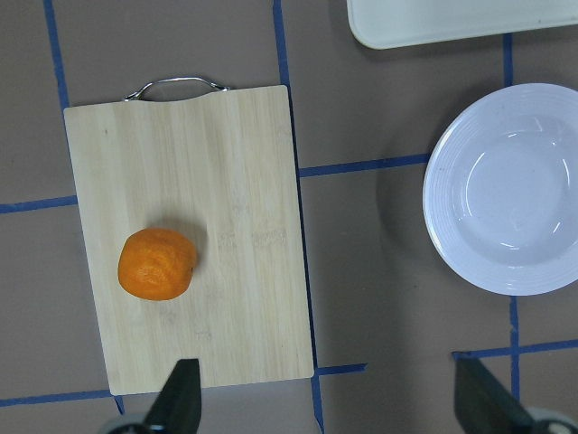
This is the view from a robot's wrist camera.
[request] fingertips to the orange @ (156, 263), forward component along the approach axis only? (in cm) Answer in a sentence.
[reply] Ignoring sideways offset, the orange @ (156, 263) is ahead of the fingertips along the tool axis by 24.0 centimetres.
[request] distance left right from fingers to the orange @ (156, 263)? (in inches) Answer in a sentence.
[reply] Lining my fingers up with the orange @ (156, 263) takes a sideways move of 5.6 inches left.
